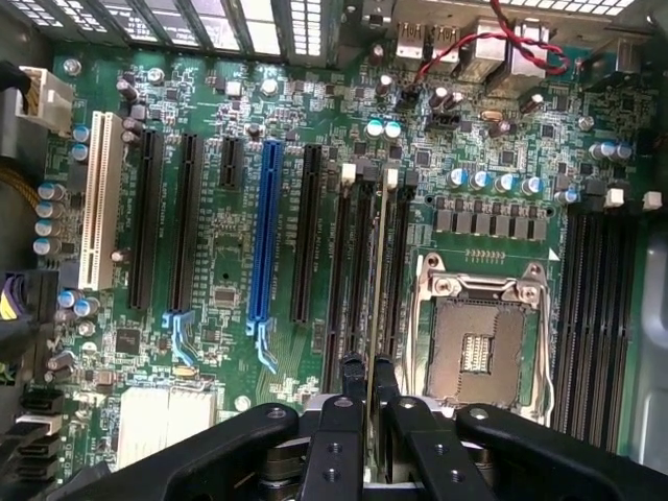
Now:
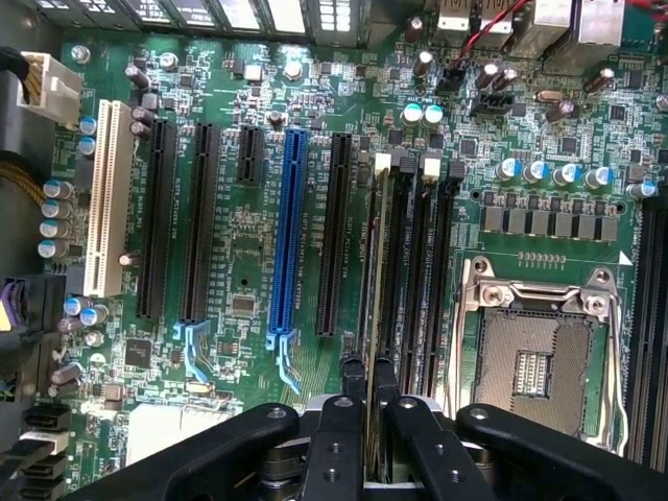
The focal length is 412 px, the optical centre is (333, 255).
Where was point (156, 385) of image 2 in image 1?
[144, 370]
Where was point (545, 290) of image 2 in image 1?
[487, 282]
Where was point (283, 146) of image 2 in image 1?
[261, 155]
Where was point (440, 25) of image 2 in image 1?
[399, 53]
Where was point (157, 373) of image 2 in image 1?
[145, 359]
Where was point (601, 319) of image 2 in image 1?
[534, 306]
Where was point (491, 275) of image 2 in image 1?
[442, 269]
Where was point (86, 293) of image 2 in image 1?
[80, 287]
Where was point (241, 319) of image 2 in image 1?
[223, 309]
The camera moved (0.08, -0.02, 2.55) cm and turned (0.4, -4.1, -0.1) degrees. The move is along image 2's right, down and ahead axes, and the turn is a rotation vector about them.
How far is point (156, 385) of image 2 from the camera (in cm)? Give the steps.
Match in image 1: (144, 370)
Lens distortion: small
With the camera's turn undone = (144, 370) rotated by (-0.4, 4.1, 0.1) degrees = (178, 369)
Shift in x = 178 - 156 = 22 px
Pixels from centre = 178 - 333 = -155 px
Depth = (focal length × move right - pixels from centre × move ahead) / shift = (412 × 0.08 - (-155) × 2.55) / 22 = (32.96 - (-395.25)) / 22 = 428.21 / 22 = 19.5 cm
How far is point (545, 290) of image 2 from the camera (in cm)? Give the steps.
Match in image 1: (487, 282)
Lens distortion: small
With the camera's turn undone = (487, 282) rotated by (-0.4, 4.1, 0.1) degrees = (522, 286)
Shift in x = 522 - 545 = -23 px
Pixels from centre = 522 - 333 = 189 px
Depth = (focal length × move right - pixels from centre × move ahead) / shift = (412 × 0.08 - 189 × 2.55) / (-23) = (32.96 - 481.95) / (-23) = -448.99 / (-23) = 19.5 cm
